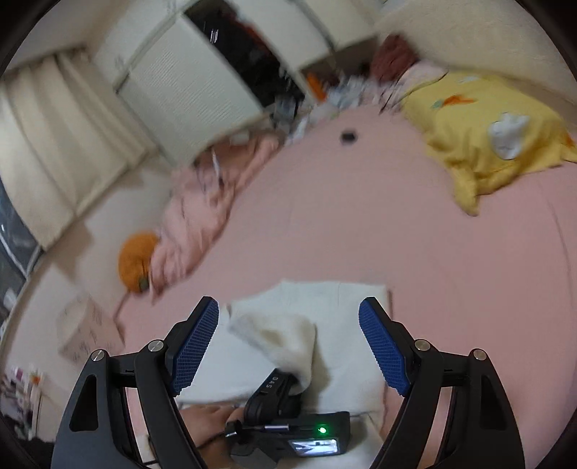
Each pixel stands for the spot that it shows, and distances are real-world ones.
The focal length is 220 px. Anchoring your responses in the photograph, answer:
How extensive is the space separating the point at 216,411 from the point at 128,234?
4.673 feet

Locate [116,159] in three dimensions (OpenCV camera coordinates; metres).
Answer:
(-1.223, -0.587, 1.153)

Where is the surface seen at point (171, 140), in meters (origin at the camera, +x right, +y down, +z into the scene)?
(-0.973, -0.848, 1.530)

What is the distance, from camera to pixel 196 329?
0.274ft

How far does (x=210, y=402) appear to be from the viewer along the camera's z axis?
1.018ft

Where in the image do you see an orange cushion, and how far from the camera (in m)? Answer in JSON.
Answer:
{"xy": [137, 260], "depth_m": 0.892}

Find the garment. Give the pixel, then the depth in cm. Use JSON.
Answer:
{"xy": [343, 299], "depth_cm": 32.6}

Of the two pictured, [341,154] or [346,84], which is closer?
[341,154]

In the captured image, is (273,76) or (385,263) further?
(273,76)

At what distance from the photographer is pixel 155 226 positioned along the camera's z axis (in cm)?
143.3

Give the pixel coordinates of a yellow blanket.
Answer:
[494,119]

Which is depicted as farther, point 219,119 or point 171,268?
point 219,119

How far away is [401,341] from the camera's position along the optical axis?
7.3 cm

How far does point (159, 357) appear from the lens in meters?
0.064

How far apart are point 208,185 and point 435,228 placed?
44.35 inches

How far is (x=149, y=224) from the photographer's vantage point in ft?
4.555

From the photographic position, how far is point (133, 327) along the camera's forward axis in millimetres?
754

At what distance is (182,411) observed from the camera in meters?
0.200

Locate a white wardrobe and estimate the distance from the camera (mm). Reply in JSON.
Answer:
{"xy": [188, 90], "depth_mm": 1236}

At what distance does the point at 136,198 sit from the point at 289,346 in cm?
159.7

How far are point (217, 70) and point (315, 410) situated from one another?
176.1 cm

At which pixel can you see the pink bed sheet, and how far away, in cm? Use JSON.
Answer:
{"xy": [396, 235], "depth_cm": 36.3}
